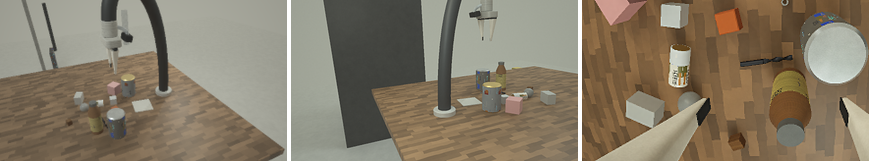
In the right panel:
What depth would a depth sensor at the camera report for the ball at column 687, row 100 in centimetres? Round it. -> 41 cm
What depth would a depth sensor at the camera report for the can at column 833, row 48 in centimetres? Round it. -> 25 cm
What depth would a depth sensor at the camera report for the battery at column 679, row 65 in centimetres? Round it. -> 39 cm
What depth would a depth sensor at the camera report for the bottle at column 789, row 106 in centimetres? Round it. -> 28 cm
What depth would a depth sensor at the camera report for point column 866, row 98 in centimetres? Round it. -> 37 cm
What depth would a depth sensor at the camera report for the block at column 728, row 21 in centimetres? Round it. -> 35 cm
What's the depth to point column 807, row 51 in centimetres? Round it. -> 26 cm
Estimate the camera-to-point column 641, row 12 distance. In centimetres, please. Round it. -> 41 cm
